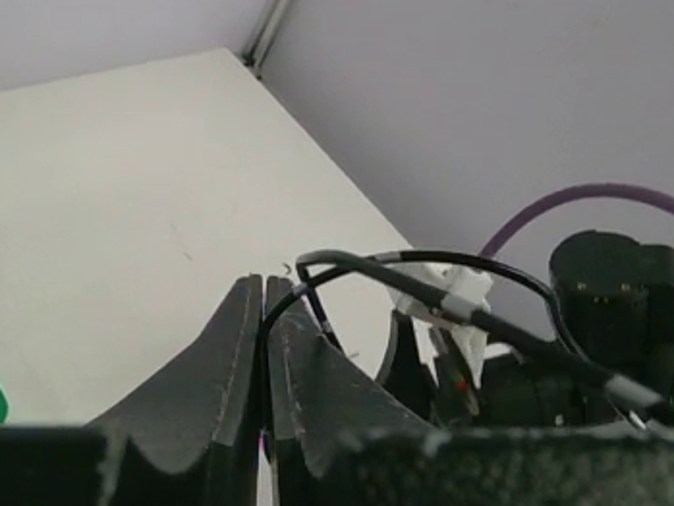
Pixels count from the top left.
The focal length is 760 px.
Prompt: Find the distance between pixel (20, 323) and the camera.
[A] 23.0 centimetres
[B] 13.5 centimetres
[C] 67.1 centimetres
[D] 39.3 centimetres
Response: C

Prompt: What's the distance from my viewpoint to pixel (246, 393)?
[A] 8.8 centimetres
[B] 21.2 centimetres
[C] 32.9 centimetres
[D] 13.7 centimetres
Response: A

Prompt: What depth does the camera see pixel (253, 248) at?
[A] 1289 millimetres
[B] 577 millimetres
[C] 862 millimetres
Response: C

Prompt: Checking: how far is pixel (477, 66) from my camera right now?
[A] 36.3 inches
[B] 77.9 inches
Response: A

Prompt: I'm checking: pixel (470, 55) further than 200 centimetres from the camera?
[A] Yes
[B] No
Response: B

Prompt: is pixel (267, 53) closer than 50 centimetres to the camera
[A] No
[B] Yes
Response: A

